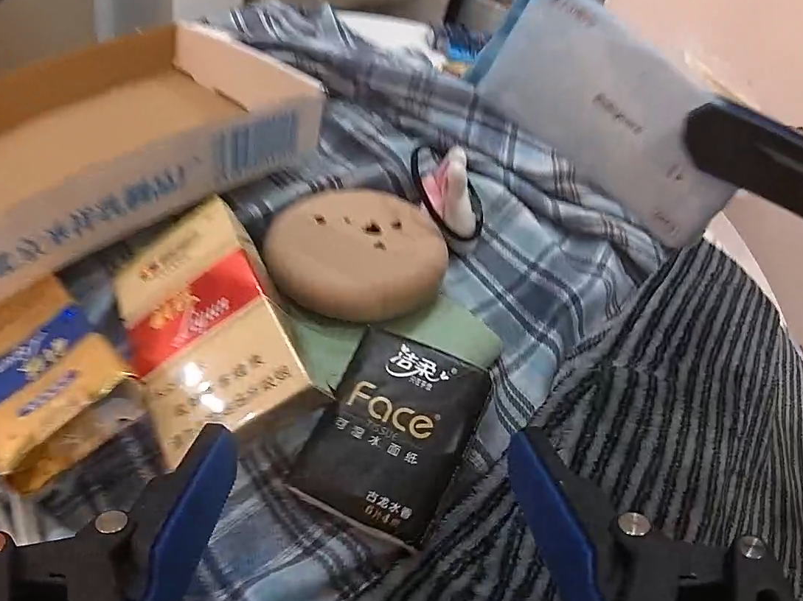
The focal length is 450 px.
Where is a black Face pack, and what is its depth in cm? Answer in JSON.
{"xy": [380, 459], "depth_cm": 13.8}
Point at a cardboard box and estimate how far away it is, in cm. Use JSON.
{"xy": [208, 330], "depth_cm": 14.9}
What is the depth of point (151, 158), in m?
0.170
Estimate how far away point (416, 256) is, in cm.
20.7
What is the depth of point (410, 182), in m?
0.255
